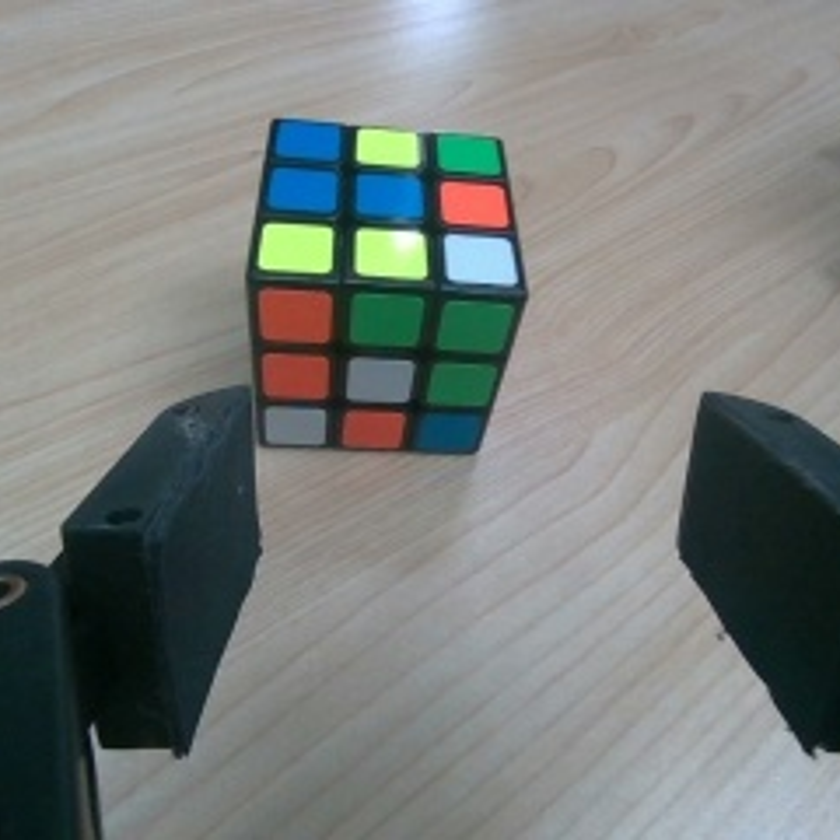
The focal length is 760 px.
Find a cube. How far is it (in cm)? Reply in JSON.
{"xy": [379, 288], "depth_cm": 14.9}
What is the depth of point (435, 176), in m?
0.170
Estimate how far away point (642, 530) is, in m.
0.187
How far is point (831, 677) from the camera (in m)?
0.074
